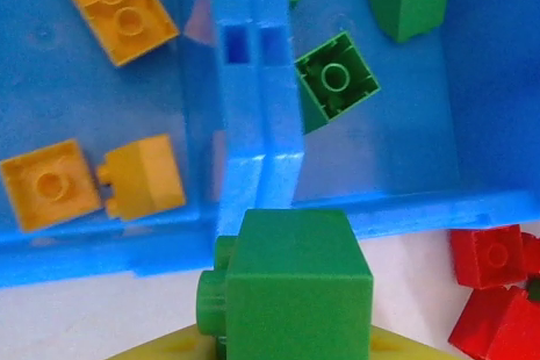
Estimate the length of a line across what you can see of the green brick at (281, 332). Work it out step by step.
Real size ≈ 2.6 cm
Edges: (204, 332), (371, 332)
Size in pixels = 371 - 204 = 167 px
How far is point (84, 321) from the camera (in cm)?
21.3
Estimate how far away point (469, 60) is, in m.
0.248
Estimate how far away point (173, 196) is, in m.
0.193
